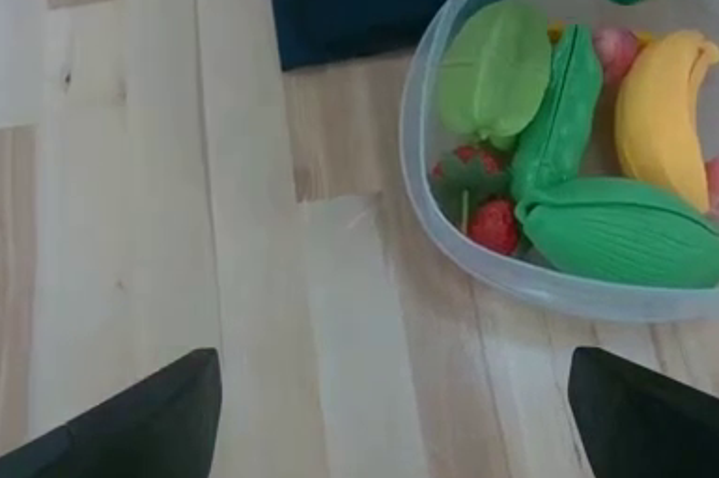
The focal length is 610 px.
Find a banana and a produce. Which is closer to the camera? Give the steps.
Banana: at (660, 150), depth ≈ 27.0 cm
Produce: at (613, 228), depth ≈ 23.9 cm
Comparison: 23.9 < 27.0
Answer: produce
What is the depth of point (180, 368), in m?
0.096
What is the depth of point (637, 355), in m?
0.281
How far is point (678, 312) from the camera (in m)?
0.244
